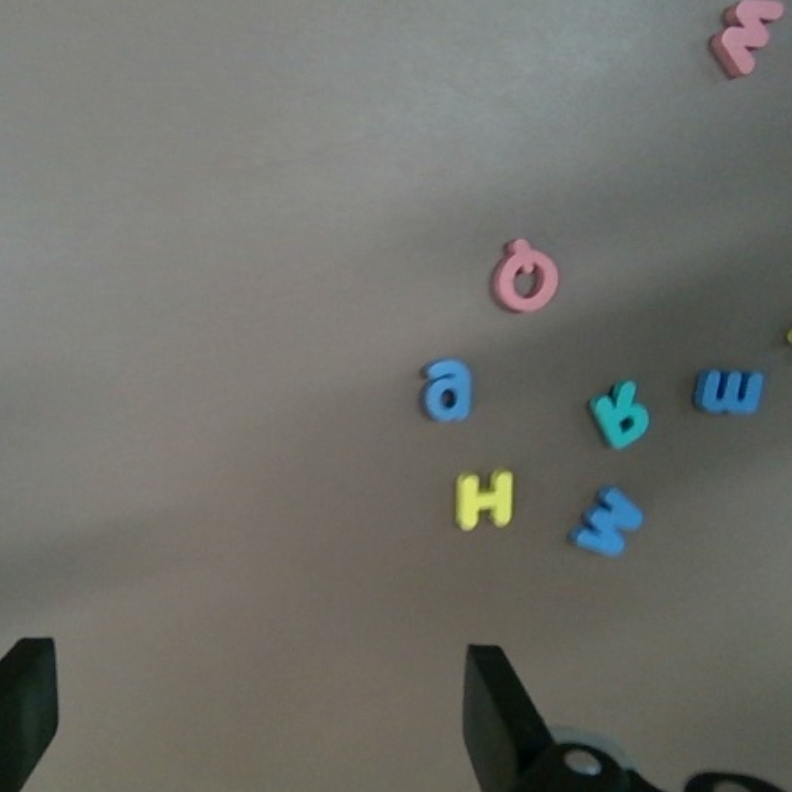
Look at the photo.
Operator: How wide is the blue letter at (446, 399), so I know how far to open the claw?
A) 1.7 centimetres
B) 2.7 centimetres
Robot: B
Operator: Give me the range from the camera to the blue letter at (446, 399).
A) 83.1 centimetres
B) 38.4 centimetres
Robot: B
